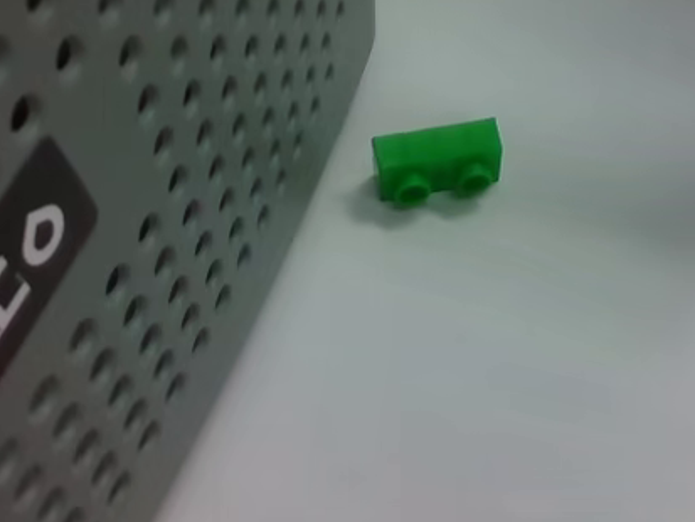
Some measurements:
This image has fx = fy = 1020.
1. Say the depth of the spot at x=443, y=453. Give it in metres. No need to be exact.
0.23 m
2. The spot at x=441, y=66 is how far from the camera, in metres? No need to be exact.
0.28 m
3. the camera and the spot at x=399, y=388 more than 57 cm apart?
no
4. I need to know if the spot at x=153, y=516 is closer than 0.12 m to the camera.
no
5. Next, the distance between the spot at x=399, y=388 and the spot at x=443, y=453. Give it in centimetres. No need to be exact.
2 cm
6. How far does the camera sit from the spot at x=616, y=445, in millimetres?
225 mm
